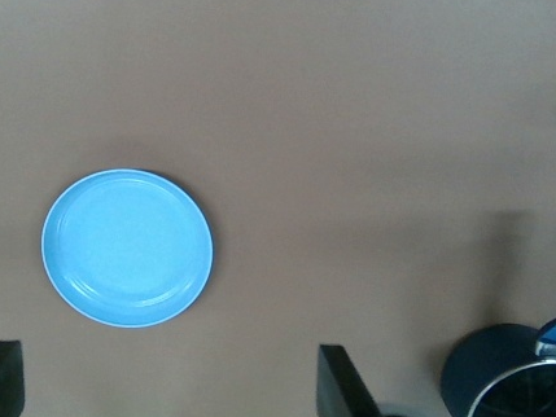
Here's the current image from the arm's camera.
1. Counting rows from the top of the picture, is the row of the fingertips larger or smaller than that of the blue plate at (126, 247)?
The row number is larger for the fingertips.
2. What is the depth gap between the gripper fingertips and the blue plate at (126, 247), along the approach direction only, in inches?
17.0 inches or so.
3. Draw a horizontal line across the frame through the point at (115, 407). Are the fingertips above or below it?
In the frame, the fingertips are above the point at (115, 407).
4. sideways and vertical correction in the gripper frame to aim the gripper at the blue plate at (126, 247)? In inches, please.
Move the gripper 3.3 inches left and 3.1 inches down.
